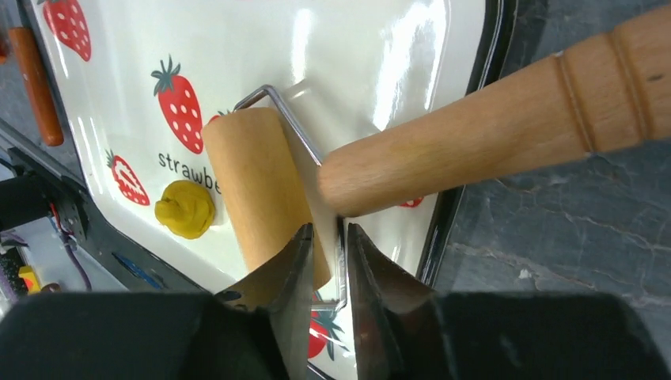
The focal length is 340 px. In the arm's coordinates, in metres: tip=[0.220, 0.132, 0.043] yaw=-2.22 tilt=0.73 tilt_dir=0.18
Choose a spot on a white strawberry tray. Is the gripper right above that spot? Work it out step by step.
White strawberry tray: at (159, 61)
Going straight down, the gripper lands at: (369, 201)
Offset right in the image ≈ -0.162 m
Offset up in the image ≈ 0.064 m
Image right, in the arm's axes = (cos(yaw), sin(yaw)) = (cos(-2.22), sin(-2.22)) = (-0.605, -0.797)
Image up, in the arm's axes = (-sin(yaw), cos(yaw)) = (0.797, -0.605)
Move = offset right × image right + offset up × image up = -0.162 × (-0.605, -0.797) + 0.064 × (0.797, -0.605) = (0.149, 0.090) m
New position = tip + move = (0.220, 0.132) + (0.149, 0.090) = (0.369, 0.222) m
Distance to move = √(0.149² + 0.090²) = 0.174 m
Lined up (within 0.02 m)? 0.174 ≥ 0.02, so no
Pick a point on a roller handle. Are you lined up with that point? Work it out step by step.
Roller handle: at (24, 45)
Going straight down, the gripper lands at: (369, 201)
Offset right in the image ≈ -0.372 m
Offset up in the image ≈ 0.073 m
Image right, in the arm's axes = (cos(yaw), sin(yaw)) = (cos(-2.22), sin(-2.22)) = (-0.605, -0.797)
Image up, in the arm's axes = (-sin(yaw), cos(yaw)) = (0.797, -0.605)
Move = offset right × image right + offset up × image up = -0.372 × (-0.605, -0.797) + 0.073 × (0.797, -0.605) = (0.283, 0.252) m
New position = tip + move = (0.220, 0.132) + (0.283, 0.252) = (0.503, 0.384) m
Distance to move = √(0.283² + 0.252²) = 0.379 m
Lined up (within 0.02 m)? 0.379 ≥ 0.02, so no
